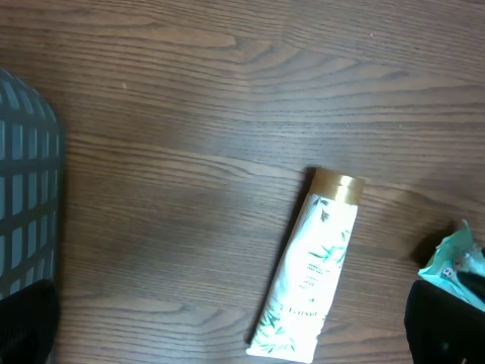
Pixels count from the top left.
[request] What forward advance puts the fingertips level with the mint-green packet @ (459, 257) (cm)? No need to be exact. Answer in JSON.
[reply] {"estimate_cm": 19}
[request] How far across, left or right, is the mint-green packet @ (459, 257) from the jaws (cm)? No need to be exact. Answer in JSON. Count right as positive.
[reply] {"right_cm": 23}
